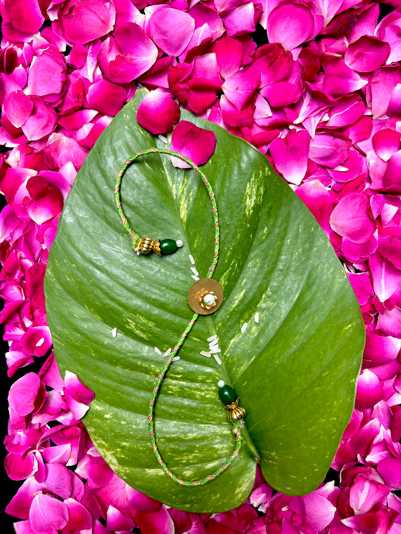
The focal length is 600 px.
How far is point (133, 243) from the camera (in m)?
0.349
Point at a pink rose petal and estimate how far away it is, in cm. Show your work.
Location: (291, 155)
Edges: (291, 182), (292, 130)
Size in pixels = √((292 − 291)² + (182 − 130)²) = 52 px
Actual size ≈ 3.3 cm
Depth = focal length × actual size / size in pixels = 600 × 3.3 / 52 = 38.1 cm
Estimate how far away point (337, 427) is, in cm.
34.0
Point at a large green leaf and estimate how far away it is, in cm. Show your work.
Location: (157, 312)
Edges: (116, 116), (283, 491)
Size in pixels = √((283 − 116)² + (491 − 116)²) = 411 px
Actual size ≈ 24.6 cm
Depth = focal length × actual size / size in pixels = 600 × 24.6 / 411 = 35.9 cm
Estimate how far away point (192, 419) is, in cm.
36.3
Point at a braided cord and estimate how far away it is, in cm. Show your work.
Location: (188, 327)
Edges: (159, 150), (194, 484)
Size in pixels = √((194 − 159)² + (484 − 150)²) = 336 px
Actual size ≈ 20.0 cm
Depth = focal length × actual size / size in pixels = 600 × 20.0 / 336 = 35.7 cm
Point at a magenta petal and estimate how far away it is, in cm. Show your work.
Location: (127, 53)
Edges: (108, 78), (143, 32)
Size in pixels = √((143 − 108)² + (78 − 32)²) = 58 px
Actual size ≈ 3.7 cm
Depth = focal length × actual size / size in pixels = 600 × 3.7 / 58 = 38.3 cm
